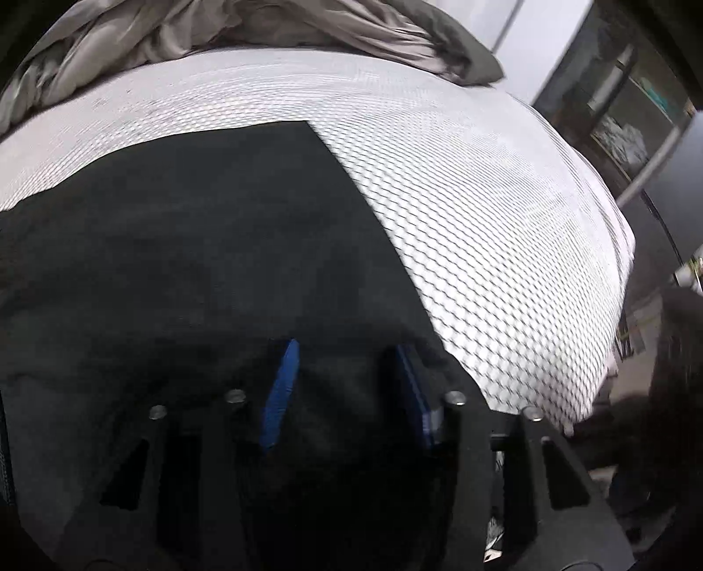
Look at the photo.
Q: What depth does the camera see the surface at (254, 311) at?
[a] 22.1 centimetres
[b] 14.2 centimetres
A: b
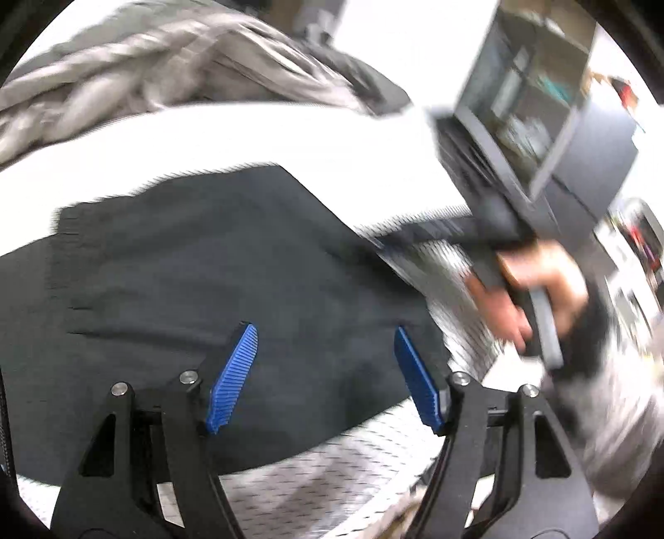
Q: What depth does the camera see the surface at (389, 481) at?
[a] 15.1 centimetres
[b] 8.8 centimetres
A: a
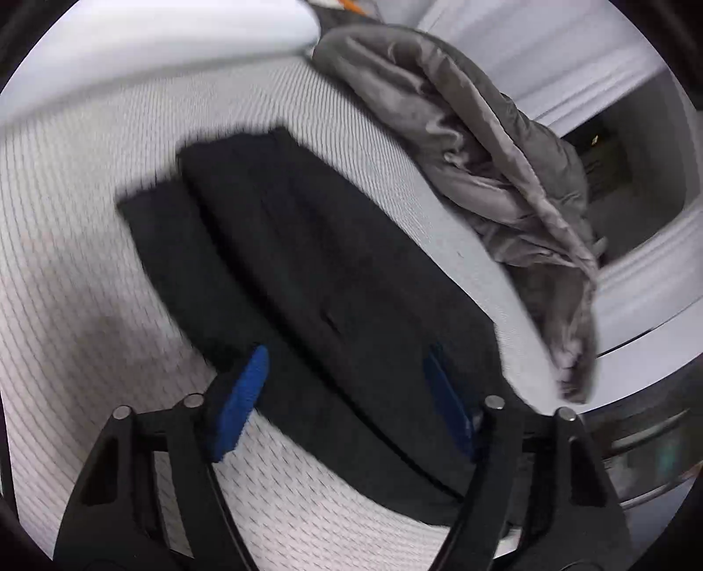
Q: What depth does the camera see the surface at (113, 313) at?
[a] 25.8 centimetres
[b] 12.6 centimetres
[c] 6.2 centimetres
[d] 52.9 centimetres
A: b
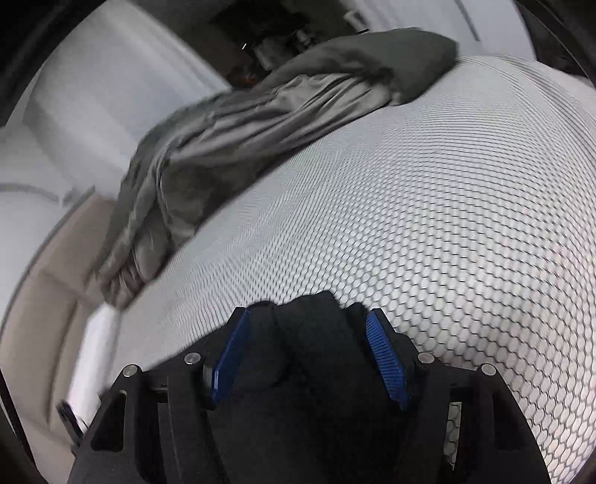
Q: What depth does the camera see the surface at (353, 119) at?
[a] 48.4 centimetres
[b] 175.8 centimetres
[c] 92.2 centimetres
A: a
